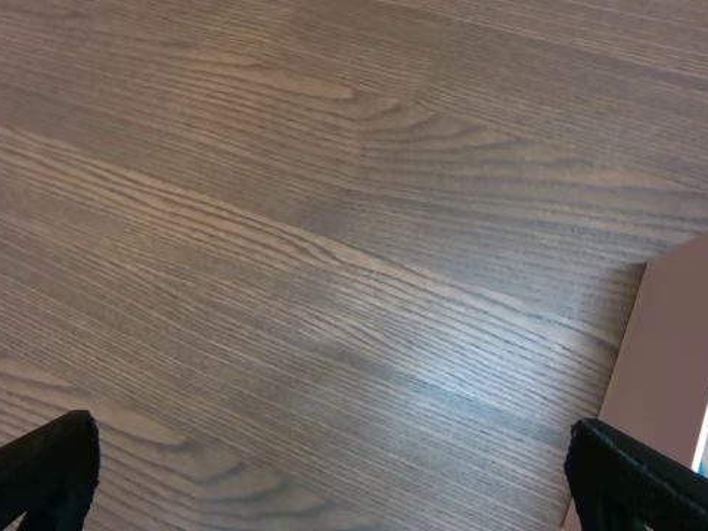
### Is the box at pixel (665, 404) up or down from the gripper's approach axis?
down

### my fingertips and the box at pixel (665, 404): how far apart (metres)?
0.217 meters

